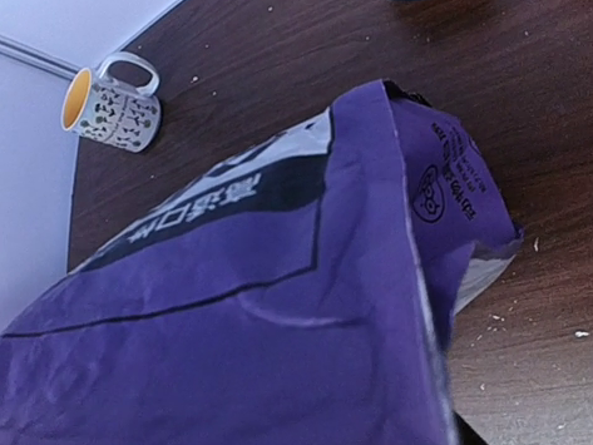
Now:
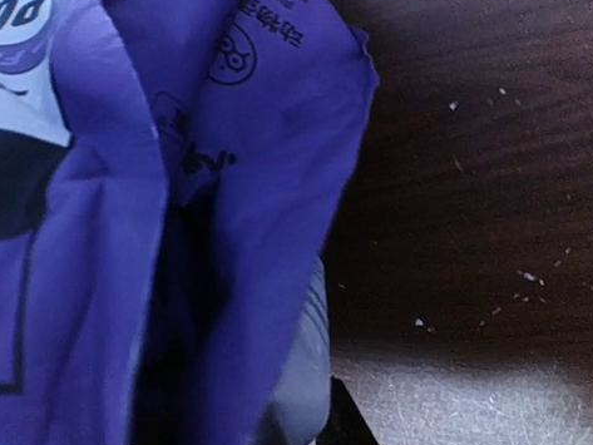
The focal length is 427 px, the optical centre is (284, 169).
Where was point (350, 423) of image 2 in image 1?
on the gripper
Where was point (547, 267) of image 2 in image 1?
[504, 311]
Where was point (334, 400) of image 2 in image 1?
on the gripper
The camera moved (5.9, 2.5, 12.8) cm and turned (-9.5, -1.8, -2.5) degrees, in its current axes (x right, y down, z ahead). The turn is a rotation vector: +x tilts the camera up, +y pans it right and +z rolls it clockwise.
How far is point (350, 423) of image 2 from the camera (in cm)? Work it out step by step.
Match in image 1: it moves with the camera, so can't triangulate
Depth by eye ≈ 7.1 cm
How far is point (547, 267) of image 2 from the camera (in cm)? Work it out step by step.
Match in image 1: (504, 311)
Lens distortion: too large to triangulate
Depth by eye ≈ 13.2 cm
